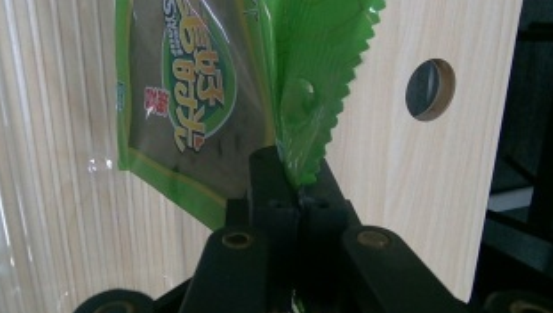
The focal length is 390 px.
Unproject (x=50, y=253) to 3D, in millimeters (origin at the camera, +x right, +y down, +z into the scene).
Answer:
(-142, 61, 233)

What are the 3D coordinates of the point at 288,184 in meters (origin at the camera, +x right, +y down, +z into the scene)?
(0.003, 0.006, 0.086)

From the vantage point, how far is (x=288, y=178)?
0.087 m

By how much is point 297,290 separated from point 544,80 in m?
1.550

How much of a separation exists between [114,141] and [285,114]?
17.6 centimetres

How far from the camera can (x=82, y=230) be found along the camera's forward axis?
0.237m

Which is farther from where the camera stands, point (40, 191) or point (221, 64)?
point (40, 191)

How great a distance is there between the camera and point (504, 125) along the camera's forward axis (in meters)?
1.323

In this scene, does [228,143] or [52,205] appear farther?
[52,205]

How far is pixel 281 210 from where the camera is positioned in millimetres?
77

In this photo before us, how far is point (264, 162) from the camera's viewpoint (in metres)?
0.092

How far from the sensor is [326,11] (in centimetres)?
7.4

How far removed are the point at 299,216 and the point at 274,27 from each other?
0.040m

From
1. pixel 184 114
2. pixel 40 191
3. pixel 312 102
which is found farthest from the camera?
pixel 40 191

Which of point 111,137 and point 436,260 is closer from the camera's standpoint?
point 111,137

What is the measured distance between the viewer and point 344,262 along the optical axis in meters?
0.071

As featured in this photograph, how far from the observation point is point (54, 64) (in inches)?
8.04

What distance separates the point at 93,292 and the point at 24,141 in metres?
0.111

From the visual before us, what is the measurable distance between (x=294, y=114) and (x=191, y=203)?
68 millimetres

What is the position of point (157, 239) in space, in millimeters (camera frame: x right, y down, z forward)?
(-82, 56, 259)

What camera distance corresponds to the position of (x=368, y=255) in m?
0.068

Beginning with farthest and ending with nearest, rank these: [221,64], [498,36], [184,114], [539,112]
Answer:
[539,112] > [498,36] > [184,114] > [221,64]

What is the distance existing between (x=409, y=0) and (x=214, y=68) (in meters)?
0.225
